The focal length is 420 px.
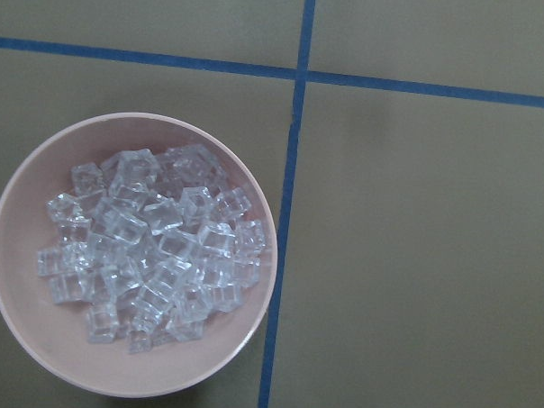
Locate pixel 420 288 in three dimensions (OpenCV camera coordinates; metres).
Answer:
(0.139, 0.080, 0.394)

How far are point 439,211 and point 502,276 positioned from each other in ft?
0.284

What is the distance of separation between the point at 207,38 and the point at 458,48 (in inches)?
9.13

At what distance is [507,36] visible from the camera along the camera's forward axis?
15.14 inches

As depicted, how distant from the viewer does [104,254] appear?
1.092 feet

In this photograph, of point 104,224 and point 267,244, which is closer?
point 267,244

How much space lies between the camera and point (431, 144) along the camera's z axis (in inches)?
15.26

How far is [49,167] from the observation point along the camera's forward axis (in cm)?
30.6

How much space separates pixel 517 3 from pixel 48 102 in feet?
1.452

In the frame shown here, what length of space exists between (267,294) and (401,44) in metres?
0.259

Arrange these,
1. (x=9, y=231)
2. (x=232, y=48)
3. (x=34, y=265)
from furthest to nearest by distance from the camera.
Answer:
1. (x=232, y=48)
2. (x=34, y=265)
3. (x=9, y=231)

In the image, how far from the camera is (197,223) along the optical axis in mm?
336

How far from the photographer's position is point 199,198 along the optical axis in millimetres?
334

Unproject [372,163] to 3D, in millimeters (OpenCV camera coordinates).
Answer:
(93, -38, 387)

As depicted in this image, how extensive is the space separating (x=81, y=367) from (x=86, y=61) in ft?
0.861

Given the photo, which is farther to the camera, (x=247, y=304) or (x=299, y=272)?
(x=299, y=272)

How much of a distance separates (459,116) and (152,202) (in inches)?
11.28

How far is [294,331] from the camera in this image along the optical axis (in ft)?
1.289

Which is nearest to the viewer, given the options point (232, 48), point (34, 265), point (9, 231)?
point (9, 231)

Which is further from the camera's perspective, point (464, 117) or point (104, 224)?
point (464, 117)

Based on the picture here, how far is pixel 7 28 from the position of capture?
0.376 m

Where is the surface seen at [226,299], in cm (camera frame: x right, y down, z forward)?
(-3.7, 7.8, 34.1)

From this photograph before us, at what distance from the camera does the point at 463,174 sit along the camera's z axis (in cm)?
38.9
